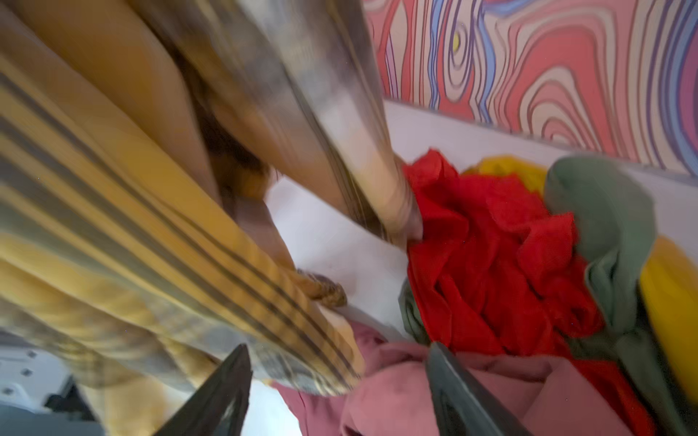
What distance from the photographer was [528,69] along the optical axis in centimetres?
42.0

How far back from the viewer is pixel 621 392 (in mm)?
172

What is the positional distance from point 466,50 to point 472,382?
58.5 centimetres

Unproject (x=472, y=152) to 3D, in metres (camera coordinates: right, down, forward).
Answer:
(0.265, -0.117, 0.477)

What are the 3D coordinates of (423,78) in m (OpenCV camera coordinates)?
(0.213, -0.319, 0.599)

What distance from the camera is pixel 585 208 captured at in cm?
21.8

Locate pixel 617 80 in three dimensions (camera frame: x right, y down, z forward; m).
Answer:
(0.398, -0.181, 0.345)

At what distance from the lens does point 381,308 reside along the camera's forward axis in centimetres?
36.6

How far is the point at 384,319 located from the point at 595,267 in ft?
0.77

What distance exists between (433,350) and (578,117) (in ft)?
1.72

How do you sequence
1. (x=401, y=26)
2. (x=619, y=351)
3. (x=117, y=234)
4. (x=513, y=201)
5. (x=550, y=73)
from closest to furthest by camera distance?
(x=117, y=234), (x=619, y=351), (x=513, y=201), (x=550, y=73), (x=401, y=26)

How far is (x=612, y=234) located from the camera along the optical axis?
0.660 ft

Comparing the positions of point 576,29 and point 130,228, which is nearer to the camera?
point 130,228

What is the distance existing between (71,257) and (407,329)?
32.2cm

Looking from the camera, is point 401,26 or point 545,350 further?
point 401,26

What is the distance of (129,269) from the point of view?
7.2 centimetres

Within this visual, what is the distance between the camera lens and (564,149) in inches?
16.23

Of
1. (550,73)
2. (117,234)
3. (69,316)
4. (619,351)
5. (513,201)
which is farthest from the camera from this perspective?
(550,73)

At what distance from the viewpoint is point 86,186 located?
6.3 centimetres

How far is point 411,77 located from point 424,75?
0.134ft

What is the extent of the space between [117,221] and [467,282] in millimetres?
282

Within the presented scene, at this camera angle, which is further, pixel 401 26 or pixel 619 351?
pixel 401 26

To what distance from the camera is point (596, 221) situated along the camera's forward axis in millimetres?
210
